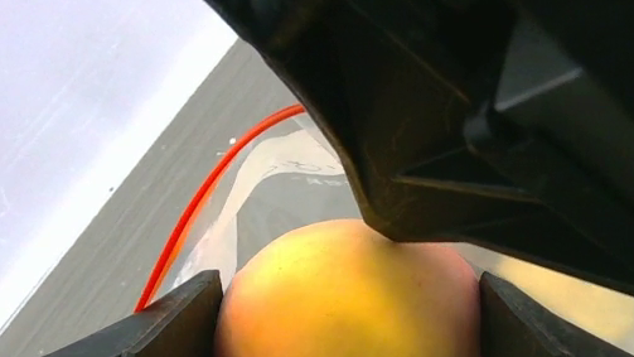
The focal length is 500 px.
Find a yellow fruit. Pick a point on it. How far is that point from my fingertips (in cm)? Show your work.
Where the fingertips would meet: pixel (346, 285), depth: about 14.9 cm
Yellow fruit: pixel (348, 331), depth: about 11.2 cm
Ahead = object depth - fingertip depth = 11.2 - 14.9 = -3.7 cm
Right of the fingertips: about 0.1 cm
Down from the fingertips: about 0.6 cm
Distance = sqrt(ahead^2 + right^2 + down^2) = sqrt((-3.7)^2 + 0.1^2 + 0.6^2) = 3.7 cm
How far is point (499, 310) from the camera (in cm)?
11.8
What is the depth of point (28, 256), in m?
0.54
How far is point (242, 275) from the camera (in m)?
0.13
